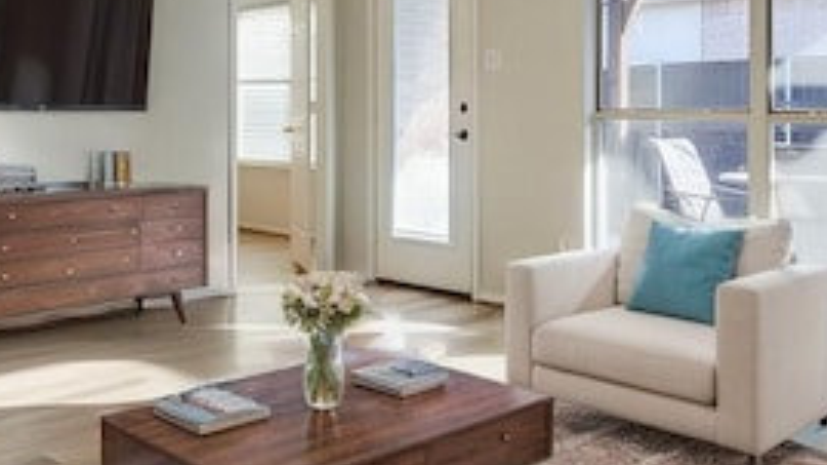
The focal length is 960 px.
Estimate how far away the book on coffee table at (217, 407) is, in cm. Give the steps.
Edges: (151, 406), (270, 413)
Physical size ~ 29.9 cm
Size in the image = sqrt((270 - 151)**2 + (413 - 406)**2) = 119 px
Depth = focal length * physical size / size in the image = 960 * 29.9 / 119 = 241.2 cm
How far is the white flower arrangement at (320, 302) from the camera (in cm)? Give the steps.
Edges: (280, 302), (369, 302)
Physical size ~ 23.0 cm
Size in the image = 369 - 280 = 89 px
Depth = focal length * physical size / size in the image = 960 * 23.0 / 89 = 248.1 cm
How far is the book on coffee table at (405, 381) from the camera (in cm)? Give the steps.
Edges: (350, 378), (448, 378)
Physical size ~ 27.8 cm
Size in the image = 448 - 350 = 98 px
Depth = focal length * physical size / size in the image = 960 * 27.8 / 98 = 272.3 cm
